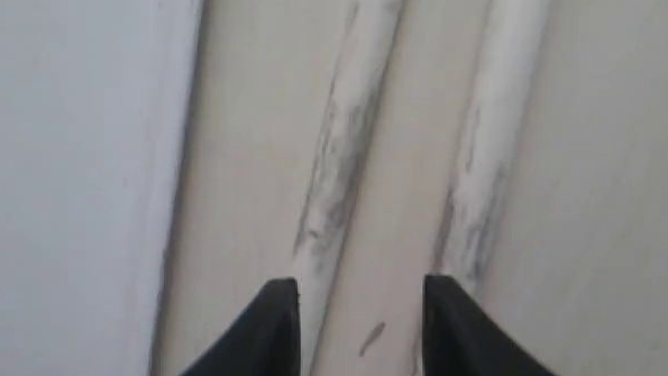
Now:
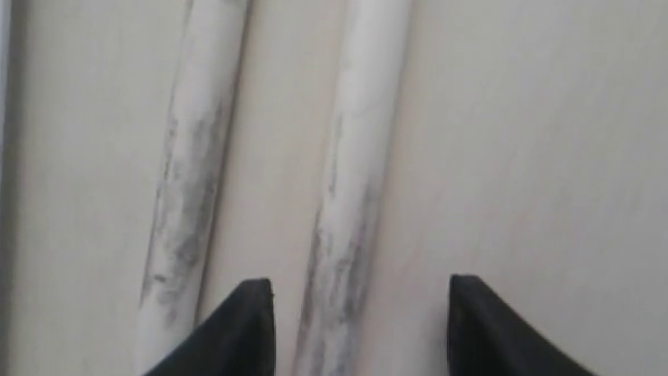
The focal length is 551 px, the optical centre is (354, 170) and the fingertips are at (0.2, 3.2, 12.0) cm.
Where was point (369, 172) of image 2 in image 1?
[502, 153]
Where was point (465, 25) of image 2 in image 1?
[594, 30]
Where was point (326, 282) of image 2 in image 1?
[457, 244]
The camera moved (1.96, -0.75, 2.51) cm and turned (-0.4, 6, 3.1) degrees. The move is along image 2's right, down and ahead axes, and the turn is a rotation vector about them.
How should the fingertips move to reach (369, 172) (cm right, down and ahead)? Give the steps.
Same point in image 1: (502, 153)
Lens distortion: small
Without the rotation = (502, 153) rotated by (0.4, -6, -3.1) degrees = (440, 143)
Parallax in x = 440 - 369 = 71 px
Pixels from centre = 440 - 354 = 86 px
Depth = (focal length × move right - pixels from centre × move ahead) / parallax = (551 × 1.96 - 86 × 2.51) / 71 = (1079.96 - 215.86) / 71 = 864.1 / 71 = 12.2 cm
Right of the camera = (x - centre x) × depth / focal length = (369 - 354) × 12.2 / 551 = 0.3 cm
Down from the camera = (y - centre y) × depth / focal length = (172 - 170) × 12.2 / 551 = 0.0 cm
From the fingertips = (right, down, depth) - fingertips = (0.3, 0.0, 12.2) - (0.2, 3.2, 12.0) = (0.1, -3.2, 0.2) cm
Between the fingers? no
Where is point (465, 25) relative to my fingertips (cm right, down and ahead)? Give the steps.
Same point in image 1: (594, 30)
Lens distortion: small
Without the rotation = (594, 30) rotated by (0.4, -6, -3.1) degrees = (521, 20)
Parallax in x = 521 - 465 = 56 px
Pixels from centre = 521 - 354 = 167 px
Depth = (focal length × move right - pixels from centre × move ahead) / parallax = (551 × 1.96 - 167 × 2.51) / 56 = (1079.96 - 419.17) / 56 = 660.79 / 56 = 11.8 cm
Right of the camera = (x - centre x) × depth / focal length = (465 - 354) × 11.8 / 551 = 2.4 cm
Down from the camera = (y - centre y) × depth / focal length = (25 - 170) × 11.8 / 551 = -3.1 cm
From the fingertips = (right, down, depth) - fingertips = (2.4, -3.1, 11.8) - (0.2, 3.2, 12.0) = (2.2, -6.3, -0.2) cm
Between the fingers? no
